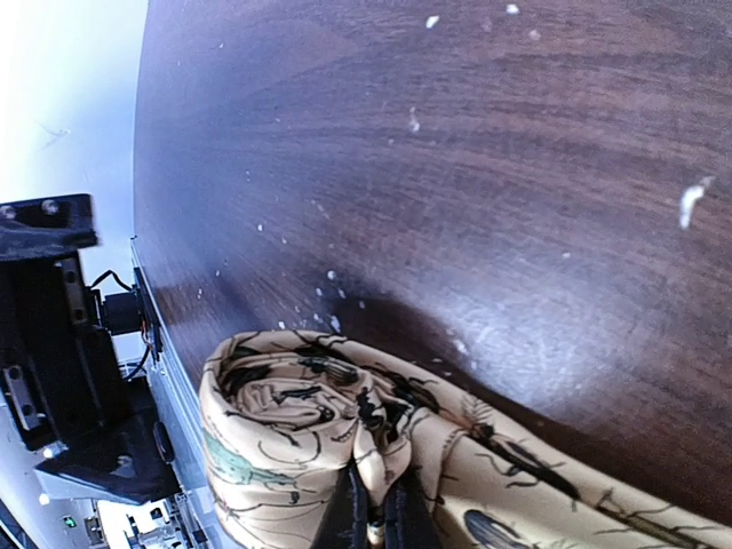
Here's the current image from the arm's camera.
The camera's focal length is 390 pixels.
nearer the camera? the point at 116,21 or the point at 400,215
1. the point at 116,21 2. the point at 400,215
=> 2
nearer the camera? the point at 122,231 or the point at 228,144
1. the point at 122,231 2. the point at 228,144
=> 2
Is the gap between the camera and the point at 450,462 smaller than 50mm?
1. No 2. Yes
=> 1
Tell me the distance from the viewpoint to the point at 478,455.
1. 72mm 2. 146mm 3. 17mm 4. 35mm
=> 1
depth from camera for the point at 499,396
1. 53mm 2. 78mm 3. 36mm 4. 114mm
=> 2
